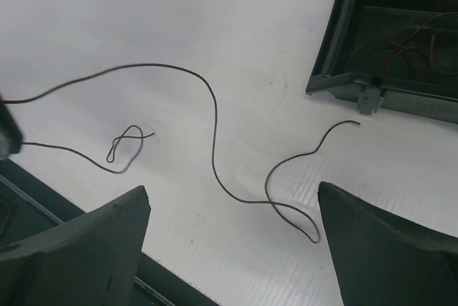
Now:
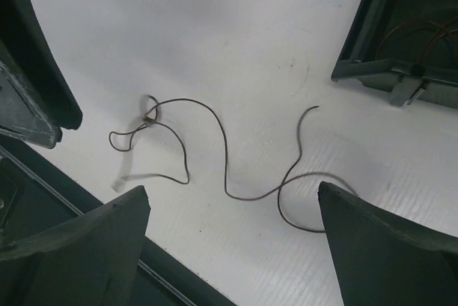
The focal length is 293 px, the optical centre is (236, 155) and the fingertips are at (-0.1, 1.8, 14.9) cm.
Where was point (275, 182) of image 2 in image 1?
[261, 191]
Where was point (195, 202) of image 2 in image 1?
[186, 213]
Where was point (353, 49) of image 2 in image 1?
[323, 65]
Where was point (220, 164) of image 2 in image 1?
[209, 174]
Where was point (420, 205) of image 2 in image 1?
[393, 204]
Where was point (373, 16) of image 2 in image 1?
[339, 37]
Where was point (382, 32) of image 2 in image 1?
[349, 51]
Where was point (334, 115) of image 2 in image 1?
[312, 126]
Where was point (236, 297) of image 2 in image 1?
[228, 303]
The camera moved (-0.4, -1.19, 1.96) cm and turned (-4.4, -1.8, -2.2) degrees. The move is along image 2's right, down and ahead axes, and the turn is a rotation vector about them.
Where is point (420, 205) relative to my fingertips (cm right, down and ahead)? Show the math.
Match in image 1: (393, 204)
Lens distortion: small
With the camera's turn undone = (393, 204) rotated by (4.4, 1.8, 2.2) degrees = (402, 188)
Parallax in x = 402 - 420 = -18 px
Pixels from centre = 402 - 236 = 166 px
Depth = (focal length * move right - pixels from centre * move ahead) / parallax = (293 * (-0.4) - 166 * 1.96) / (-18) = (-117.2 - 325.36) / (-18) = -442.56 / (-18) = 24.6 cm
Right of the camera ~ 15.6 cm
Down from the camera ~ 4.3 cm
Offset = (right, down, depth) - fingertips = (15.6, 4.3, 24.6) - (-0.1, 1.8, 14.9) = (15.7, 2.5, 9.7) cm
Between the fingers? no
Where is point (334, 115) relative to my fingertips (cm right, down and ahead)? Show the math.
Match in image 1: (312, 126)
Lens distortion: small, but the shift is too small to rely on once the turn is undone
Estimated depth ~ 26.7 cm
Right of the camera = (x - centre x) * depth / focal length = (334 - 236) * 26.7 / 293 = 8.9 cm
Down from the camera = (y - centre y) * depth / focal length = (115 - 155) * 26.7 / 293 = -3.6 cm
Offset = (right, down, depth) - fingertips = (8.9, -3.6, 26.7) - (-0.1, 1.8, 14.9) = (9.0, -5.4, 11.8) cm
Between the fingers? no
